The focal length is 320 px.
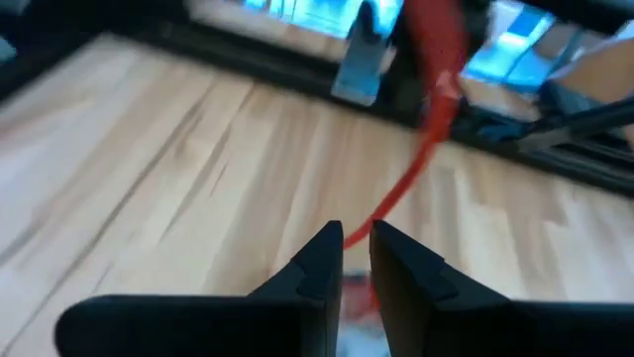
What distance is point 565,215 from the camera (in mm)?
353

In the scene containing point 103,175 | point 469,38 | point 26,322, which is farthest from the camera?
point 469,38

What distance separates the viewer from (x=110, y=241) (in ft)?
0.76

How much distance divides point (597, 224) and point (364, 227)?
0.28 meters

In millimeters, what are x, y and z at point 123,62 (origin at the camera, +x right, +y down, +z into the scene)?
(-220, -133, 355)

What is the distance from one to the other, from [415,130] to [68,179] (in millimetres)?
349

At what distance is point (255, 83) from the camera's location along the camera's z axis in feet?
1.25

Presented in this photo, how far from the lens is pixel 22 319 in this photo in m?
0.19

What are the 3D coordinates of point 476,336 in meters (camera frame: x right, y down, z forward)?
(0.021, 0.021, 0.043)

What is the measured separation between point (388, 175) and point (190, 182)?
191mm

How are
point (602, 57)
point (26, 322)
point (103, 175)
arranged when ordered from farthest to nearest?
point (602, 57), point (103, 175), point (26, 322)

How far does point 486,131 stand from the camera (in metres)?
0.38

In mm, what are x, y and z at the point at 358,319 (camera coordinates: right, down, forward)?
(26, 96, 222)

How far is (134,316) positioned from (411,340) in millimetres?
54

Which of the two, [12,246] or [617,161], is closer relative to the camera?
[12,246]

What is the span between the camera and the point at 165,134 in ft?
1.00

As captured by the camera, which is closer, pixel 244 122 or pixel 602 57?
pixel 244 122

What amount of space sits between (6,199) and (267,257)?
0.20m

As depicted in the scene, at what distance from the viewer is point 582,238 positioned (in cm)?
33.7

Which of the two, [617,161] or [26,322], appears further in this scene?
[617,161]

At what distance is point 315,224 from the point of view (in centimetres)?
27.7

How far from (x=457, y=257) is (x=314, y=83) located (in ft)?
0.79

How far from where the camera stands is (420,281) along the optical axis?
0.06 m
